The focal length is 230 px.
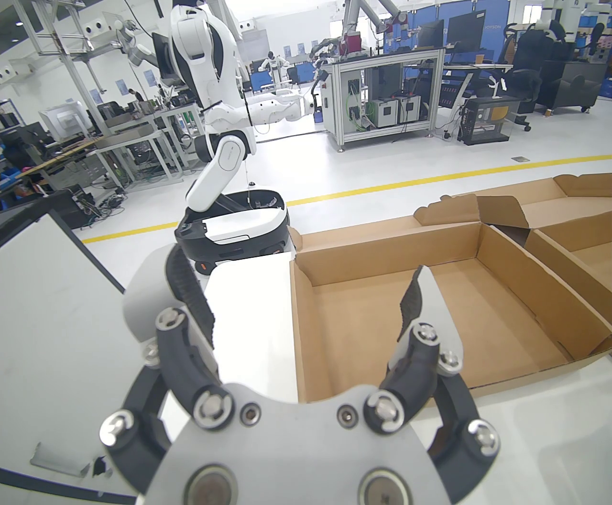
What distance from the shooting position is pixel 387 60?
245.3cm

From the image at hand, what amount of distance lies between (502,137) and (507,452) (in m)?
3.400

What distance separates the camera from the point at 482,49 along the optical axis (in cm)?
219.9

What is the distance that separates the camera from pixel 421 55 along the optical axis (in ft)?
7.809

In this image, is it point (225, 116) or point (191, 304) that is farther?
point (225, 116)

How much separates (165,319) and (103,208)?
3.859 metres

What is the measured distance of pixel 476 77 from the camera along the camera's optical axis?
251.5 centimetres

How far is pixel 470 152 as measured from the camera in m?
2.310

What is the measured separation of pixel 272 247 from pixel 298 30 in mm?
5064

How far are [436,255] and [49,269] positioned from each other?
648 millimetres

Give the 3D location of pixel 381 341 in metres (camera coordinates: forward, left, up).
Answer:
(0.303, -0.111, -0.114)

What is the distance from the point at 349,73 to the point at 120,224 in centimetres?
308.6

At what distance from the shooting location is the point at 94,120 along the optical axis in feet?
10.337

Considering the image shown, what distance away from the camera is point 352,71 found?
2499 millimetres

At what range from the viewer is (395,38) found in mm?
2590

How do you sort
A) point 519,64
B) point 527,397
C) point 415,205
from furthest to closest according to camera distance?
point 519,64
point 415,205
point 527,397

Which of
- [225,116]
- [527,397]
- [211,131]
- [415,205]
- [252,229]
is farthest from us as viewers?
[415,205]

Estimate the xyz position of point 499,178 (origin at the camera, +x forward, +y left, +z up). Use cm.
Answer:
(186.8, -172.4, 66.5)

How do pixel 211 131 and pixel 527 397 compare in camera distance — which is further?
pixel 211 131

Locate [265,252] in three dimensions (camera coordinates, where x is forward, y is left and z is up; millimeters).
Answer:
(1454, 212, 21)

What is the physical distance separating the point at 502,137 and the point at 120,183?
5.028m

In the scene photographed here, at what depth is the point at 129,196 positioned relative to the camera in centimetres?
305.4

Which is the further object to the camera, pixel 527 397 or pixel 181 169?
pixel 181 169
